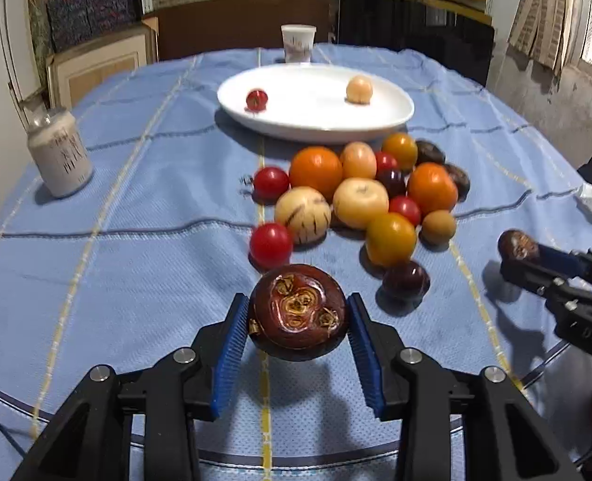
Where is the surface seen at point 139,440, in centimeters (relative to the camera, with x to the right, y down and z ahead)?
(-8.6, 11.2, 11.4)

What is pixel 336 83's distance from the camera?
413 millimetres

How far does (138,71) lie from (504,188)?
77.7 centimetres

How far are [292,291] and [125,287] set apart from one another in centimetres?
14.2

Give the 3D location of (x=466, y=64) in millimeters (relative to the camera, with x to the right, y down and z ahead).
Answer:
(989, -1007, 1229)

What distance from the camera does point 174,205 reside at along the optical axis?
0.237 meters

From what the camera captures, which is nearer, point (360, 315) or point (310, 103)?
point (360, 315)

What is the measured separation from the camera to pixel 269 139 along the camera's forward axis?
12.17 inches

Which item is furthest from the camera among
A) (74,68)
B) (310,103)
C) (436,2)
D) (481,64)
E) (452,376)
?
(481,64)

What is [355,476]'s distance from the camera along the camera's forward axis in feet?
0.357

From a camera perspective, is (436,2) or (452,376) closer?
(452,376)

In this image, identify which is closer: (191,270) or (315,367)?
(315,367)

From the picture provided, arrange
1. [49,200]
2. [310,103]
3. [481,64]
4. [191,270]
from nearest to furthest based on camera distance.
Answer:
[191,270] → [49,200] → [310,103] → [481,64]

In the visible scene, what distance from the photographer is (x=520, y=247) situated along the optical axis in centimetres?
16.0

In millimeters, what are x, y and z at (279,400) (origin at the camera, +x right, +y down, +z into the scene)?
(-9, 87, 139)

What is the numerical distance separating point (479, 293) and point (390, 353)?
0.499 ft

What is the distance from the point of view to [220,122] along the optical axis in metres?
0.333

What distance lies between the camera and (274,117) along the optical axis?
0.334 metres

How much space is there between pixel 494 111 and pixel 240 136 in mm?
479

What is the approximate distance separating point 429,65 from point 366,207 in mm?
597

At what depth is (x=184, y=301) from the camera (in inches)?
7.02

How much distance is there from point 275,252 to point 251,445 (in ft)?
0.383

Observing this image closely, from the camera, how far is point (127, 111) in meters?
0.377
